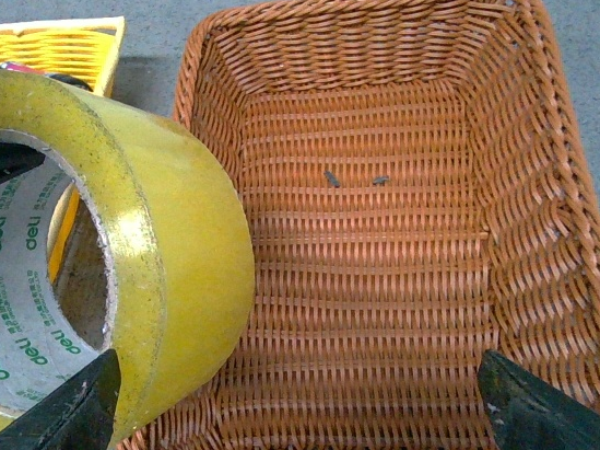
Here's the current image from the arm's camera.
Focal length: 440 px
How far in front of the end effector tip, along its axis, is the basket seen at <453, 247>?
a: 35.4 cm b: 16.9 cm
b
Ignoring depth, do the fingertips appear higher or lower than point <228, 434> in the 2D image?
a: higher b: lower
a
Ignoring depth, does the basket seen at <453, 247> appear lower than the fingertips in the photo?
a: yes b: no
b
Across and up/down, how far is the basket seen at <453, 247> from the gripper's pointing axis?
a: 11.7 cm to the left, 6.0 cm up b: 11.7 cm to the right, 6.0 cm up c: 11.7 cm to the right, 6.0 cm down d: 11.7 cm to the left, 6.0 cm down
c
